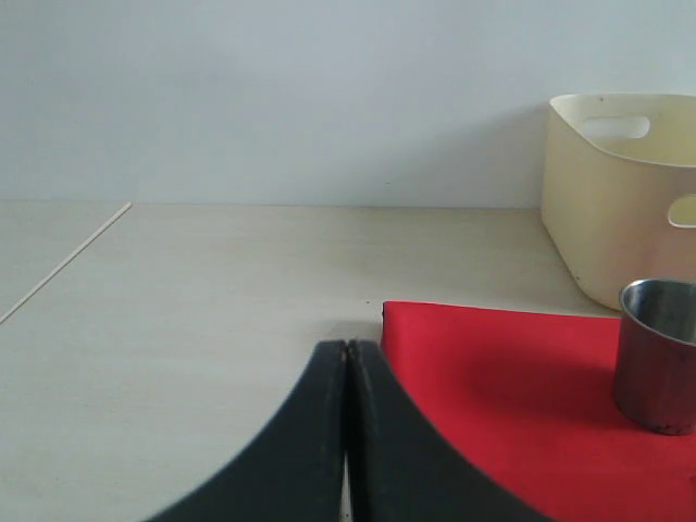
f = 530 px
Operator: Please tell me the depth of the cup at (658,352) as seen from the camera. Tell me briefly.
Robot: Estimated at 0.330 metres.
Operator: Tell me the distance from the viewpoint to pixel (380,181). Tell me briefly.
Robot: 0.690 metres.
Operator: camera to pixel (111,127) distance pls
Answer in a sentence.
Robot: I'd estimate 0.687 metres.
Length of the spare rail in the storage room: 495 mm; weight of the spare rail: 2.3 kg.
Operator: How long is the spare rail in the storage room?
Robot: The spare rail is 495 mm long.
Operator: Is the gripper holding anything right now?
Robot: No, the gripper doesn't appear to be holding anything.
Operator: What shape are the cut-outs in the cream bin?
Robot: They are elongated ovals with rounded ends.
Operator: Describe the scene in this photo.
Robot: A pale table stands against a plain, light wall, with a thin pale strip running diagonally on the left. On the right, a shiny metal cup rests on a flat red surface, with a cream bin behind it. Dark gripper fingers reach in from the bottom of the view.
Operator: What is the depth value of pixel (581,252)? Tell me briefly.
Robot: Approximately 0.515 metres.
